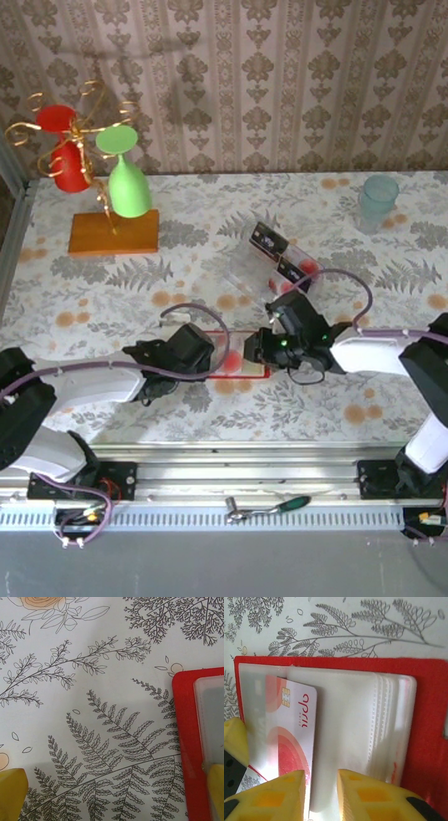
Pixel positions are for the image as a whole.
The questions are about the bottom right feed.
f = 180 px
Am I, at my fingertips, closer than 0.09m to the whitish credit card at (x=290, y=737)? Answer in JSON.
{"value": true}
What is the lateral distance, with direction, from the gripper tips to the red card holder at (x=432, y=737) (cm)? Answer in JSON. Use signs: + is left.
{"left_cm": -4.5}
